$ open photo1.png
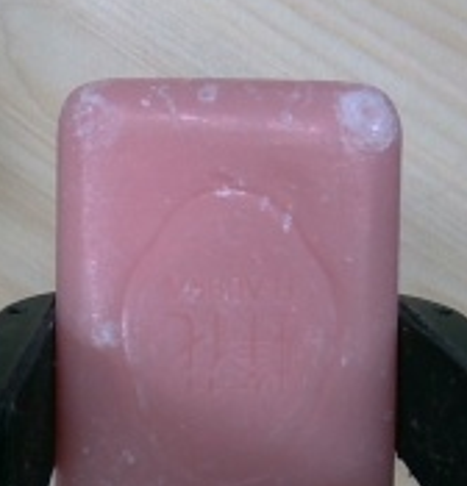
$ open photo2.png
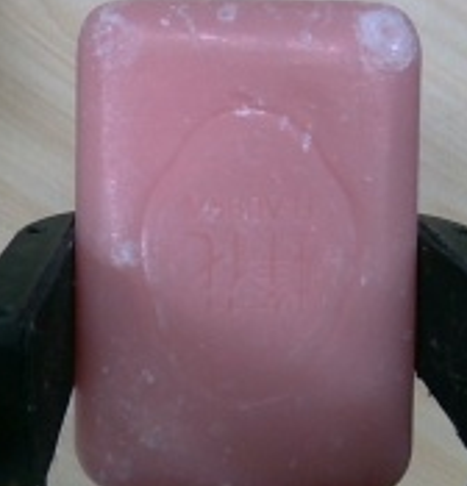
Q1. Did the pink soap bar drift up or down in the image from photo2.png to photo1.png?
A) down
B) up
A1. A)

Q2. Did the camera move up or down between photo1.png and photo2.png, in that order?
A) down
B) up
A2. A)

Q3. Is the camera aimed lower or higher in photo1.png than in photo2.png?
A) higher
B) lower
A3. A)

